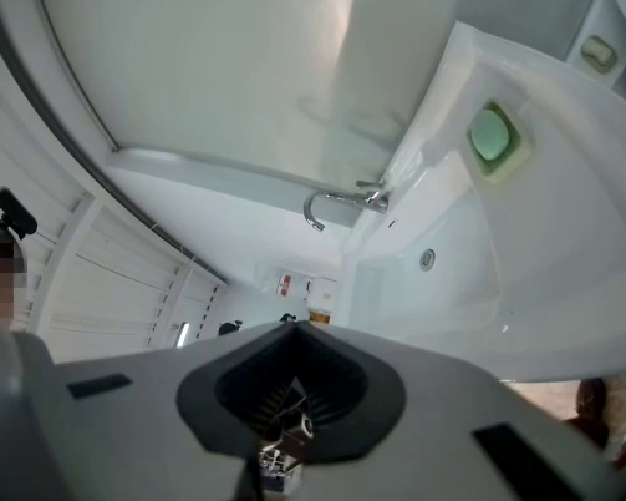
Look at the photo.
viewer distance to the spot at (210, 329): 413.3 cm
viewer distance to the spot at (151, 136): 71.1 cm
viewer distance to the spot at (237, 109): 54.3 cm
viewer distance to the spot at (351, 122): 53.0 cm
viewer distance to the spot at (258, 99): 50.0 cm
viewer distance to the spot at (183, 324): 275.5 cm
